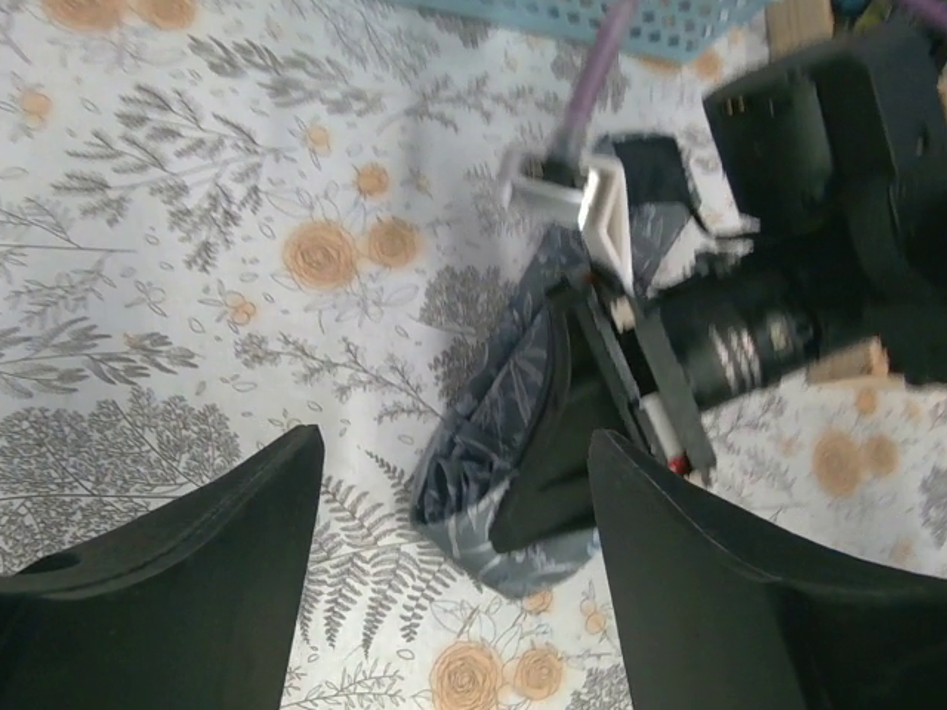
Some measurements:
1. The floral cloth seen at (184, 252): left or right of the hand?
left
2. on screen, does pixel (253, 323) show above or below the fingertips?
above
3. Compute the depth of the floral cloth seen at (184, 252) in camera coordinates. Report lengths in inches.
about 12.8 in
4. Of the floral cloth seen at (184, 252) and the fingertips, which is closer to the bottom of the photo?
the fingertips
